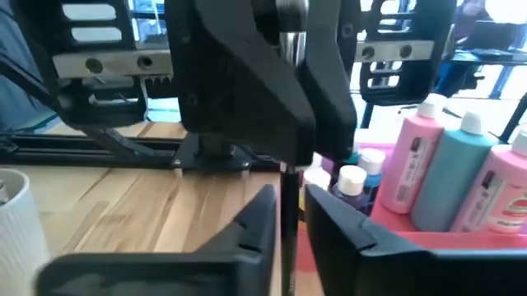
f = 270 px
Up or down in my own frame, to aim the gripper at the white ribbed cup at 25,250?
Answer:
down
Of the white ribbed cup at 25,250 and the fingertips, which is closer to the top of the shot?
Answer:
the fingertips
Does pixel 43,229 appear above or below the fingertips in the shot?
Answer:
below
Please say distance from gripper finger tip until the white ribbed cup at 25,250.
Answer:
26.3 centimeters
